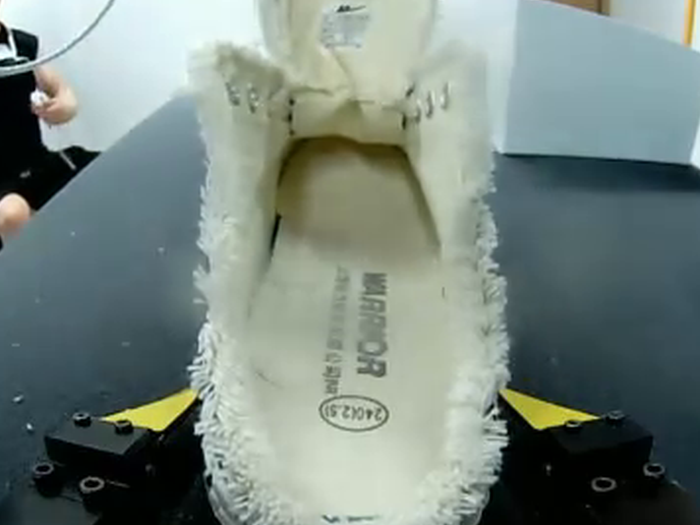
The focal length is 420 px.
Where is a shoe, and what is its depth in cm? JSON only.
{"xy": [352, 362], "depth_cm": 11.5}
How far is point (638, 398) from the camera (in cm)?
12.1
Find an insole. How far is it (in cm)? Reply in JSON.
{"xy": [347, 319], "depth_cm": 12.9}
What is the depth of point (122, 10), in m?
1.173
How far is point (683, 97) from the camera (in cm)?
33.2
